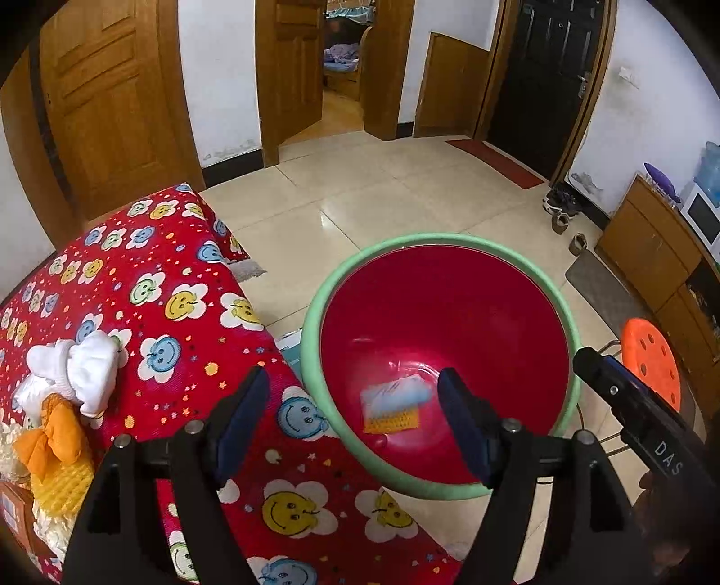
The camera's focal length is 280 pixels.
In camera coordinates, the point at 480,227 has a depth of 119.2 cm.
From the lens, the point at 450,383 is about 10.1 cm away.
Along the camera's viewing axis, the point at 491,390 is 31.8 cm out.
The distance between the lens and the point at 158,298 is 18.0 cm.
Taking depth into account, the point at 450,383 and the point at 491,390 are 27.3 cm apart.
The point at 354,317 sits 29.2 cm from the camera.
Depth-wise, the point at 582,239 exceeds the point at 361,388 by 76.5 cm.
